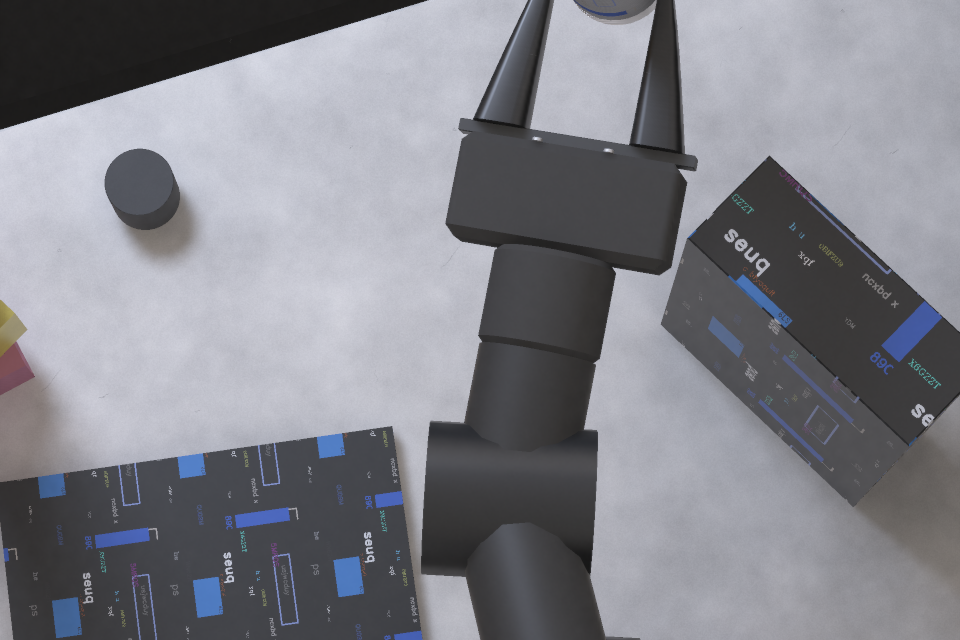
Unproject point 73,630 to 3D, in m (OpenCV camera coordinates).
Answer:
(-0.224, 0.171, 1.558)

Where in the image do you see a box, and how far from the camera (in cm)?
[813, 331], 139.1 cm

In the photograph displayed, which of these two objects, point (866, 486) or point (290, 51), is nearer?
point (866, 486)

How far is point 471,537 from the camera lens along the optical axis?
4.182ft

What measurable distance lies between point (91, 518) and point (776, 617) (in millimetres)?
385

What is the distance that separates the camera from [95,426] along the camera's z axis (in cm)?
159.6

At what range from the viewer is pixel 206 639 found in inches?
61.32

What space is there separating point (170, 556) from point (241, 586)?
43mm

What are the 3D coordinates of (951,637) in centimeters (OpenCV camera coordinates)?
(26.2, 17.7, 157.1)

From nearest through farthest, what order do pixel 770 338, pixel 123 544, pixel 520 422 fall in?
pixel 520 422, pixel 770 338, pixel 123 544

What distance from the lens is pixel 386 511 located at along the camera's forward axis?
1572 mm

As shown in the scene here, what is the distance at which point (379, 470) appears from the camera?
5.173 feet

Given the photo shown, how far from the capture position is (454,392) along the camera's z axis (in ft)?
5.25

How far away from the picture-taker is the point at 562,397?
1288mm

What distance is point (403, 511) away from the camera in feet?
5.16

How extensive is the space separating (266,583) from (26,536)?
0.14m

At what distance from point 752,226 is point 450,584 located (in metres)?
0.30

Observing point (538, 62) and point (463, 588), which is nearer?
point (538, 62)
